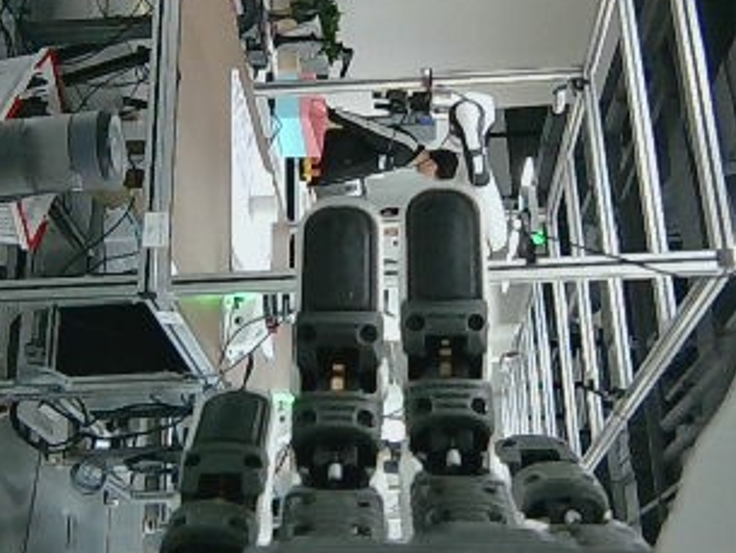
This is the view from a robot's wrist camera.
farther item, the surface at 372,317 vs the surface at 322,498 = The surface at 372,317
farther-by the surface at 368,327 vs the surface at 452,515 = 4.3 centimeters
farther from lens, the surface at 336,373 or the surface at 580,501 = The surface at 336,373
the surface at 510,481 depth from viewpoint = 22.3 centimeters
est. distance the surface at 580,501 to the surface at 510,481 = 2.7 centimeters
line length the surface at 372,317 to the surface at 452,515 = 5.7 centimeters
